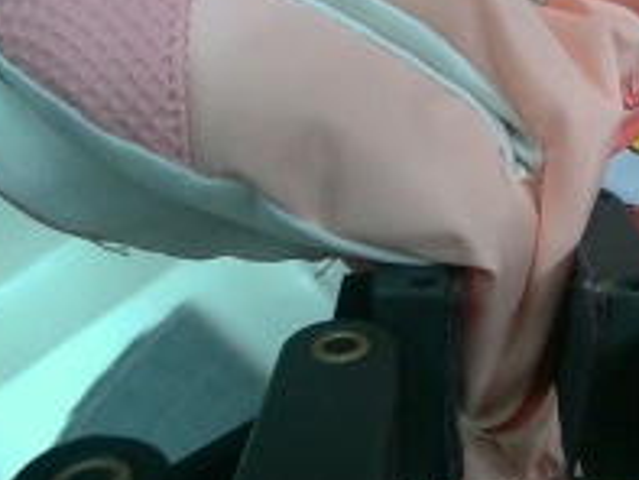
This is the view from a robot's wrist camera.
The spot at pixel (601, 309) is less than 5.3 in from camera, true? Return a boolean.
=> true
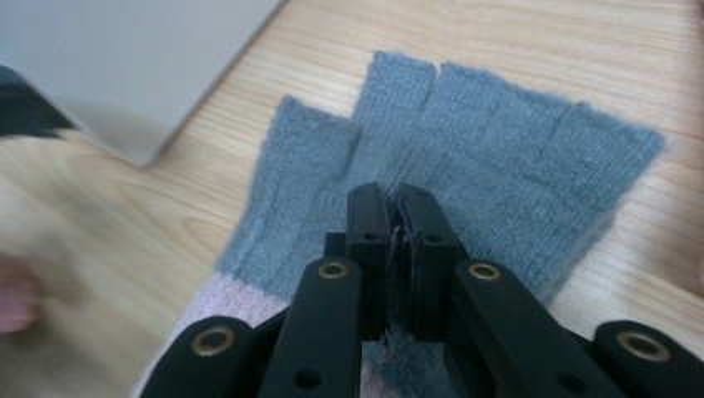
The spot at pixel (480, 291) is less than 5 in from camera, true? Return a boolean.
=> true
